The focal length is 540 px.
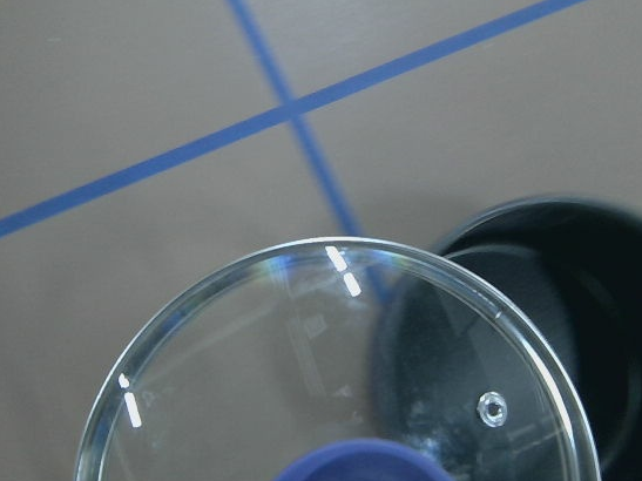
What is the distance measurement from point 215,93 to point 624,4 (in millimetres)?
274

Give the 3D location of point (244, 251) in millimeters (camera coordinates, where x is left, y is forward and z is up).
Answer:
(45, 323, -7)

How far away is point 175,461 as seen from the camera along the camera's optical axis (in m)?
0.239

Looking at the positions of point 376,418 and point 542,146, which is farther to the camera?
point 542,146

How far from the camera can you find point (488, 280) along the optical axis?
323 mm

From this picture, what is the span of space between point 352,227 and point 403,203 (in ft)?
0.113

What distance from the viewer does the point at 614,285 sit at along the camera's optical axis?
31.2 centimetres

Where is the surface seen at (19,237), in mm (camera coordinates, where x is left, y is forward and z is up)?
(176, 316, 2)

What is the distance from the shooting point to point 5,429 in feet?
0.992

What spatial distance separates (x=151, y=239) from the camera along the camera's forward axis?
1.053ft

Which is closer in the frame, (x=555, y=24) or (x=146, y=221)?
(x=146, y=221)

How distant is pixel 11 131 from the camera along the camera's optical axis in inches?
12.74

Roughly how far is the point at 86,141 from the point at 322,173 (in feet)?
0.468

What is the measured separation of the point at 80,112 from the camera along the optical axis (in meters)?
0.328

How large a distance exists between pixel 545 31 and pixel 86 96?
29.2 centimetres

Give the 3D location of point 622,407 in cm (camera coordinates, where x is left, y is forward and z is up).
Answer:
(-18.0, 32.4, -10.0)

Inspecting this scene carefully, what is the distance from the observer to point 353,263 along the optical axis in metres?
0.249

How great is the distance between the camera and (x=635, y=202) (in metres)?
0.343

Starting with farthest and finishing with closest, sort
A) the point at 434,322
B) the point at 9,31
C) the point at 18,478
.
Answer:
the point at 9,31 > the point at 18,478 > the point at 434,322

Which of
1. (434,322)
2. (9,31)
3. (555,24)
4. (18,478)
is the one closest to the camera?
(434,322)

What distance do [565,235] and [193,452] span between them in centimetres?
22.5

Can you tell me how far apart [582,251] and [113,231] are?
0.270m

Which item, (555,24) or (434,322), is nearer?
(434,322)
